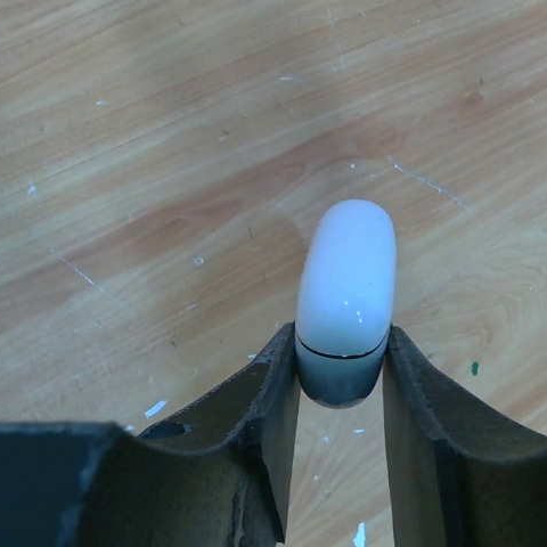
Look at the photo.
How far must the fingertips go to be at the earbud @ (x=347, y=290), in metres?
0.041 m
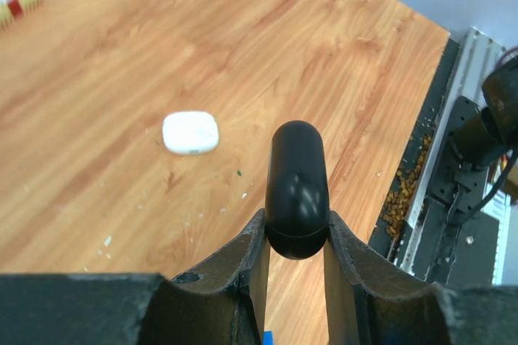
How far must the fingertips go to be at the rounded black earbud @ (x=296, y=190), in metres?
0.034 m
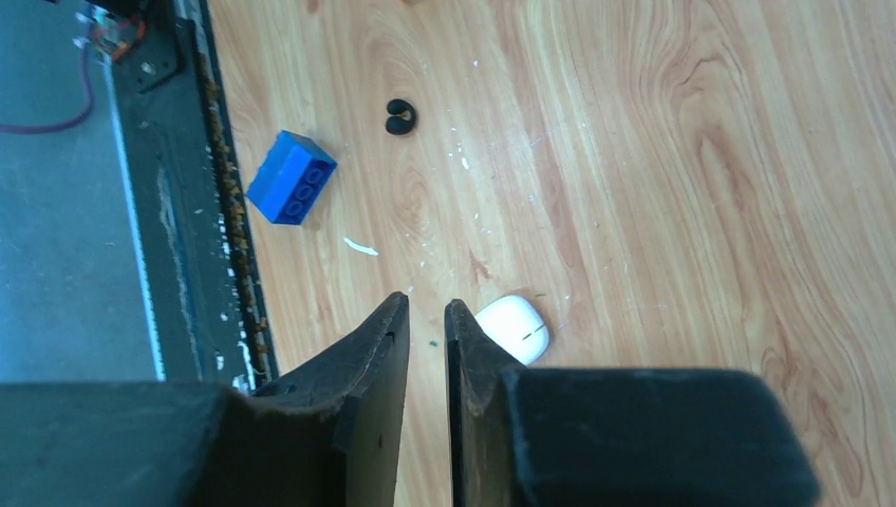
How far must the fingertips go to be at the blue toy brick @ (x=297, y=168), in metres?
0.236 m
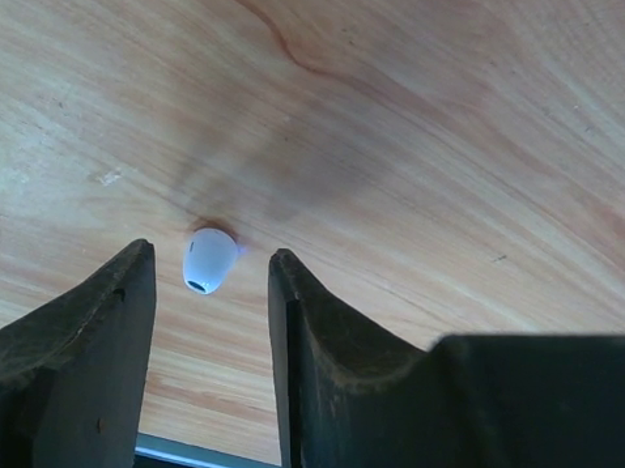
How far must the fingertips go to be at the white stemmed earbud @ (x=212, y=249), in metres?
0.011 m
